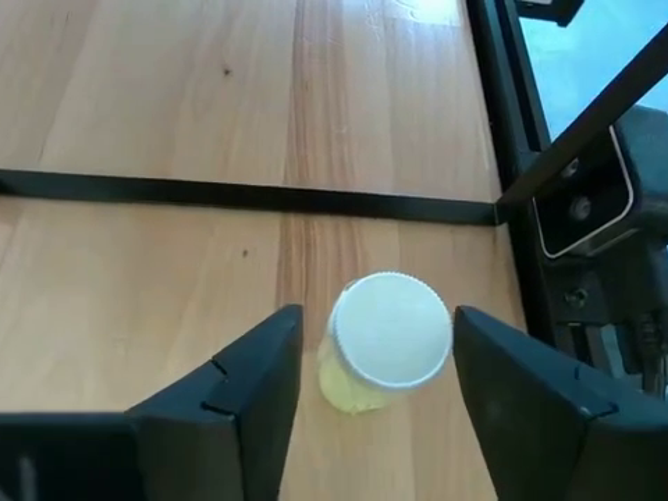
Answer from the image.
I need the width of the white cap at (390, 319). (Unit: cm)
2.5 cm
